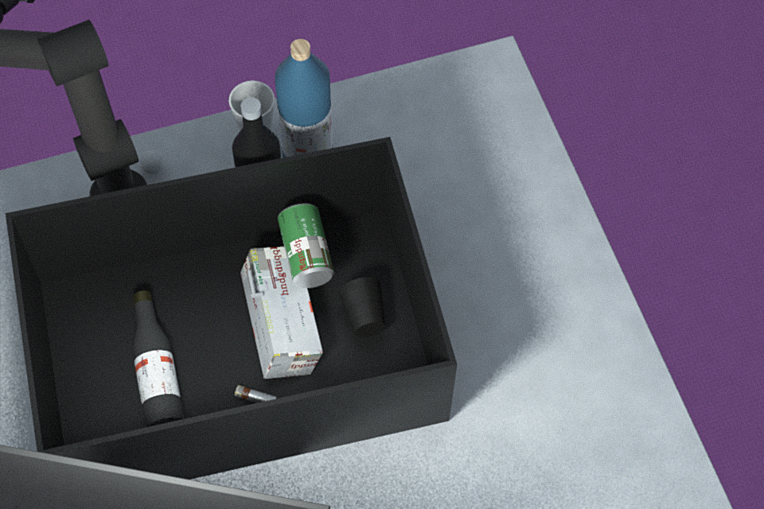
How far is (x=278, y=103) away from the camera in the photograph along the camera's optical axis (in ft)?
7.380

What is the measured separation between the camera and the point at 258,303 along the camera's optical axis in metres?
2.193

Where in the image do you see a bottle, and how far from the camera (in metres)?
(303, 102), 2.197 metres

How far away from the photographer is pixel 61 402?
2.189 meters

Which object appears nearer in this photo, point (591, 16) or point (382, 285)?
point (382, 285)

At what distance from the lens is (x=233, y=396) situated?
219.6cm

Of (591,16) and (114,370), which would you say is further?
(591,16)

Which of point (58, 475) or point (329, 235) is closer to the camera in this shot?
point (58, 475)

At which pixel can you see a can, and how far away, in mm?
[305,245], 2170 mm

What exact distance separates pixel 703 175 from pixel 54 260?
1.779m

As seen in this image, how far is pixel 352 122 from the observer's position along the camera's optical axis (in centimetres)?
244.9

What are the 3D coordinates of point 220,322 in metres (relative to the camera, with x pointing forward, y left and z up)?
(2.258, 0.263, -0.111)

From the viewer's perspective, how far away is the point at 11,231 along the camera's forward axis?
6.844ft

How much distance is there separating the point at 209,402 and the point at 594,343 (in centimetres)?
62.6

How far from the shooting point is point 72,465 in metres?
1.640

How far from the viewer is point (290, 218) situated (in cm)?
219.3

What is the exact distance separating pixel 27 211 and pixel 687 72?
6.593ft

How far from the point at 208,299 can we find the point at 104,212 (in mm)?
237

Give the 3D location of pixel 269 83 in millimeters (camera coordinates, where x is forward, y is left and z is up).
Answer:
(3534, 286, 436)
